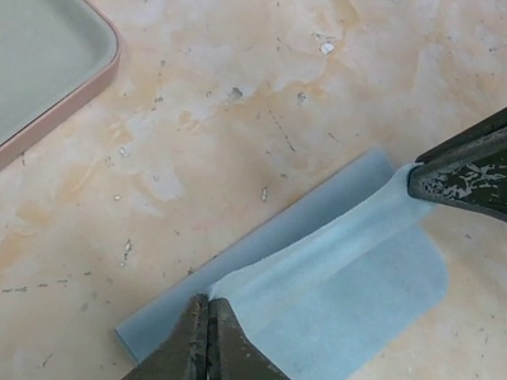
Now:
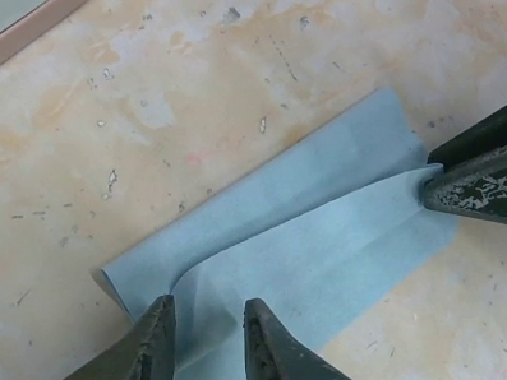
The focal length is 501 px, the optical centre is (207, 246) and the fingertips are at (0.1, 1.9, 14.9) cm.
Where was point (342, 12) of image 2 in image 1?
[336, 86]
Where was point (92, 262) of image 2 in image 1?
[109, 324]
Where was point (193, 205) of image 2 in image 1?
[199, 267]
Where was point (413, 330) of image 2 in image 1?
out of view
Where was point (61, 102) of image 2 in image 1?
[82, 180]
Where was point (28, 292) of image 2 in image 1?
[52, 355]
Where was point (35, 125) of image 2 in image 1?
[58, 201]
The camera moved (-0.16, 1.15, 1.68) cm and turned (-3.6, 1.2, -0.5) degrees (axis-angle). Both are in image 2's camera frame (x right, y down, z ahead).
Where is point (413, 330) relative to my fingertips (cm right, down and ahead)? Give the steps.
Same point in image 1: out of view, so can't triangulate
Depth by eye ~ 18.6 cm
Right of the camera = (x - centre x) * depth / focal length = (413 - 207) * 18.6 / 501 = 7.6 cm
Down from the camera = (y - centre y) * depth / focal length = (330 - 246) * 18.6 / 501 = 3.1 cm
From the fingertips = (right, down, depth) - fingertips = (7.6, 3.1, 18.6) - (0.1, 1.9, 14.9) = (7.5, 1.2, 3.7) cm
Between the fingers? no
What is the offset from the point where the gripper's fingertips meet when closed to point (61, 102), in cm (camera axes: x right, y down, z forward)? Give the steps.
Same point in image 1: (82, 180)
Lens distortion: small
Corrected for the turn = (82, 180) rotated by (3.6, -1.2, 0.5) degrees = (70, 146)
Shift in y = 146 - 102 = 44 px
Pixels from centre = 146 - 246 = -100 px
Depth = (focal length * move down - pixels from centre * move ahead) / shift = (501 * 1.15 - (-100) * 1.68) / 44 = (576.15 - (-168)) / 44 = 744.15 / 44 = 16.9 cm
Right of the camera = (x - centre x) * depth / focal length = (61 - 207) * 16.9 / 501 = -4.9 cm
Down from the camera = (y - centre y) * depth / focal length = (102 - 246) * 16.9 / 501 = -4.9 cm
From the fingertips = (right, down, depth) - fingertips = (-4.9, -4.9, 16.9) - (0.1, 1.9, 14.9) = (-5.0, -6.8, 2.0) cm
Between the fingers? no
